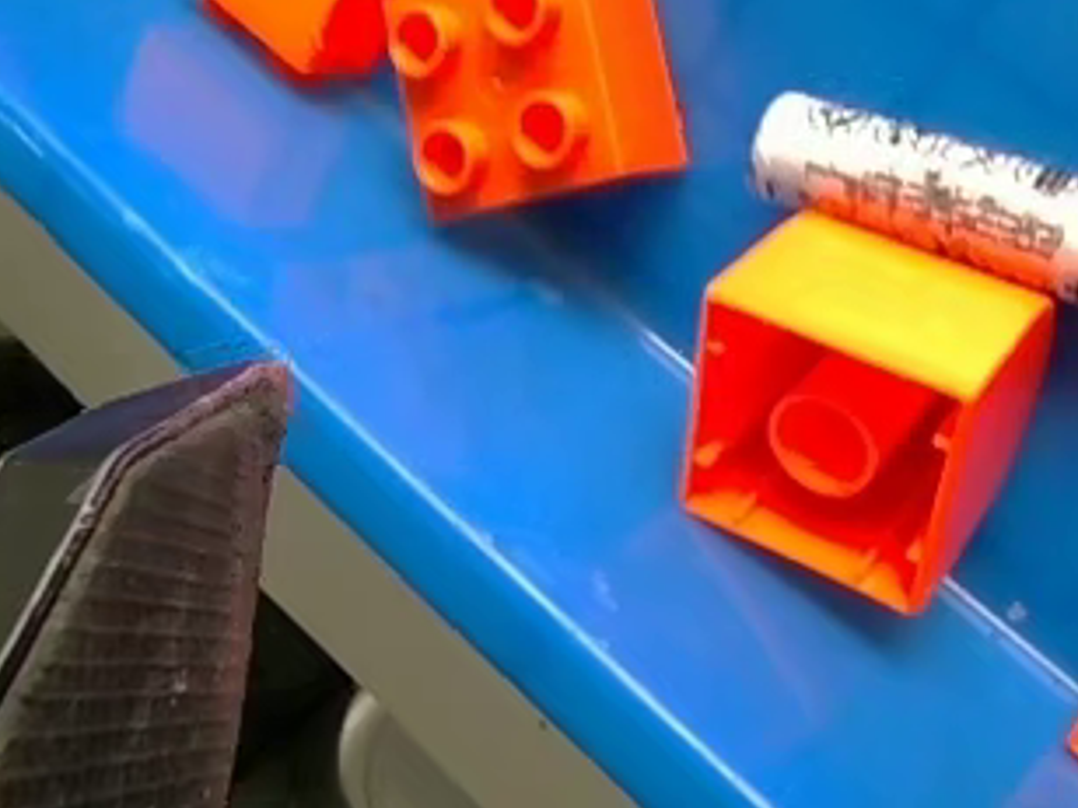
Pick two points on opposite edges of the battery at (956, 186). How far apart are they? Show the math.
True size ≈ 1.3 cm
Edges: (936, 249), (971, 143)
Size in pixels = √((971 − 936)² + (249 − 143)²) = 112 px
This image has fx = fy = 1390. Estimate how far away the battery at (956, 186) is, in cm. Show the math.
Depth = focal length × true size ÷ size in pixels = 1390 × 1.3 ÷ 112 = 16.1 cm
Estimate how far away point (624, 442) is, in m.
0.170
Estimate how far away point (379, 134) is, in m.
0.205
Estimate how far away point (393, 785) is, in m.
0.347
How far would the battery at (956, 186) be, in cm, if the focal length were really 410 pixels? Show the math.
Depth = focal length × true size ÷ size in pixels = 410 × 1.3 ÷ 112 = 4.8 cm
